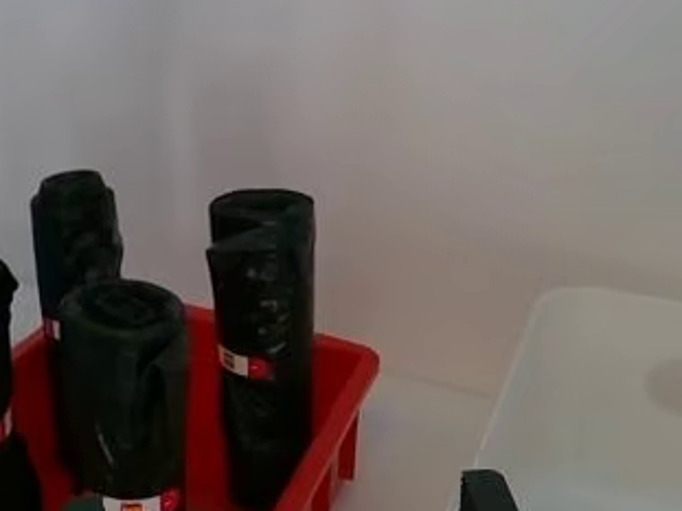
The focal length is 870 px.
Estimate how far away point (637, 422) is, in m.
0.431
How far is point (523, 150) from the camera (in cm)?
47.8
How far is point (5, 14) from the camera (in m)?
0.583
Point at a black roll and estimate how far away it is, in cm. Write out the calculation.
Location: (259, 226)
Edges: (223, 351), (311, 352)
Apparent span = sqrt((311 - 223)^2 + (352 - 351)^2) = 88 px
Actual span ≈ 4.1 cm
Distance from the camera = focal length * actual span / apparent span = 870 * 4.1 / 88 = 40.5 cm
